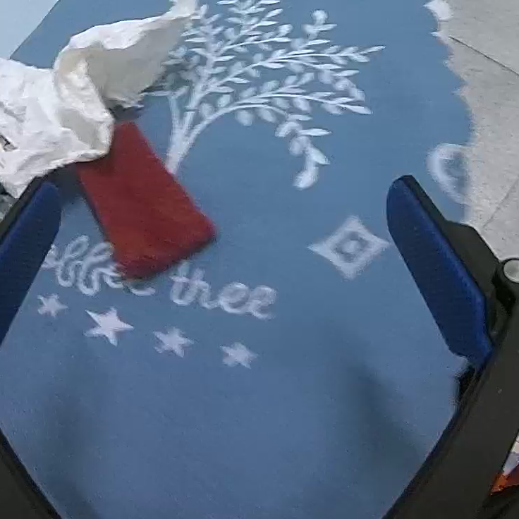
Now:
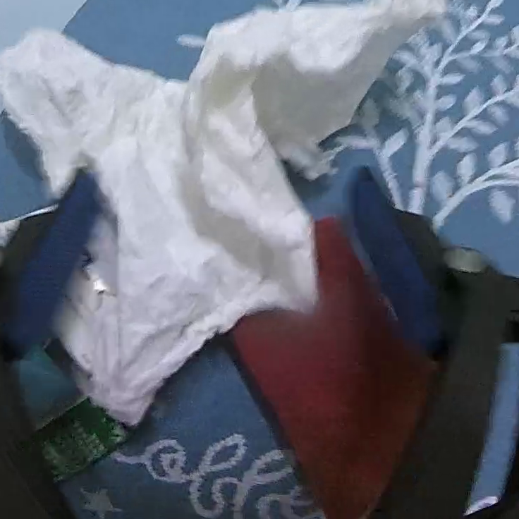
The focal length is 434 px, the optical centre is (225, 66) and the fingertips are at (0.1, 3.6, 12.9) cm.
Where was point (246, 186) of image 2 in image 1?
[80, 100]
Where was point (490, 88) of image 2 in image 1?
[251, 60]
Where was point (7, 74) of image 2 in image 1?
out of view
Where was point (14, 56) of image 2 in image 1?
out of view
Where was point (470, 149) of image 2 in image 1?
[229, 91]
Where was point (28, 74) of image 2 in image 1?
out of view
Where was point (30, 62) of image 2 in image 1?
out of view
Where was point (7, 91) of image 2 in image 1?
out of view
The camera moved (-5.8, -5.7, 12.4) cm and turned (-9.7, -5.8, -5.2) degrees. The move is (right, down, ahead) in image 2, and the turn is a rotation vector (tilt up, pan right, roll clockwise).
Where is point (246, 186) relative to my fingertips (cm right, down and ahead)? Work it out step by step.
In image 1: (80, 100)
Lens distortion: small
With the camera's turn undone = (80, 100) rotated by (9.7, 5.8, 5.2) degrees = (128, 15)
Parallax in y = 15 - 186 = -171 px
Pixels from centre = 15 - 66 = -51 px
Depth = (focal length · move down - pixels from centre · move ahead) / parallax = (434 · (-5.7) - (-51) · 12.4) / (-171) = (-2473.8 - (-632.4)) / (-171) = -1841.4 / (-171) = 10.8 cm
Right of the camera = (x - centre x) · depth / focal length = (246 - 225) · 10.8 / 434 = 0.5 cm
Down from the camera = (y - centre y) · depth / focal length = (186 - 66) · 10.8 / 434 = 3.0 cm
From the fingertips = (right, down, depth) - fingertips = (0.5, 3.0, 10.8) - (0.1, 3.6, 12.9) = (0.4, -0.6, -2.1) cm
Would the fingertips close on that exact spot? maybe
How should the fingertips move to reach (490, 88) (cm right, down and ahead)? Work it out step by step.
In image 1: (251, 60)
Lens distortion: too large to triangulate
Depth by eye ≈ 15.0 cm
Right of the camera ≈ 10.6 cm
Down from the camera ≈ 0.9 cm
From the fingertips = (right, down, depth) - fingertips = (10.6, 0.9, 15.0) - (0.1, 3.6, 12.9) = (10.5, -2.7, 2.1) cm
Would the fingertips close on that exact spot? no
